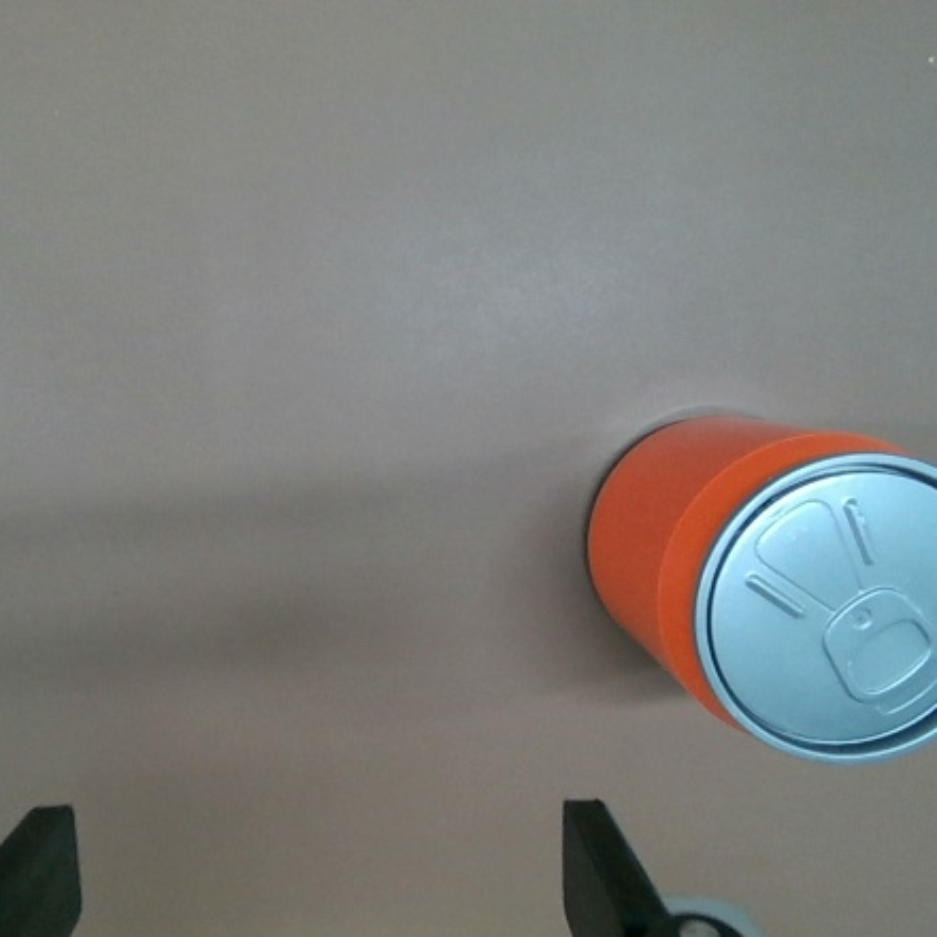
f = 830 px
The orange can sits 351 mm from the gripper's fingertips.
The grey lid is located 368 mm from the end effector's fingertips.
